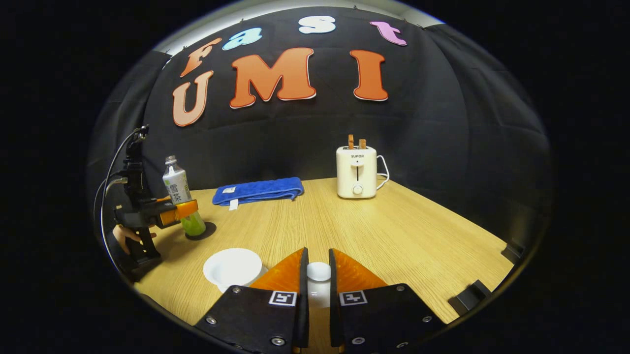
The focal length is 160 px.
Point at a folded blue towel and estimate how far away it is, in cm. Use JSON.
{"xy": [257, 191], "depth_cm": 59.2}
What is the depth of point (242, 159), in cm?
70.3
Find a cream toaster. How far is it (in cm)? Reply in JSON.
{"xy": [357, 172], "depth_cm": 47.7}
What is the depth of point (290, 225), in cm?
37.7
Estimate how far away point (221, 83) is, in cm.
54.0
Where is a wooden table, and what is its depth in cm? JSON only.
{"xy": [403, 236], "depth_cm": 27.2}
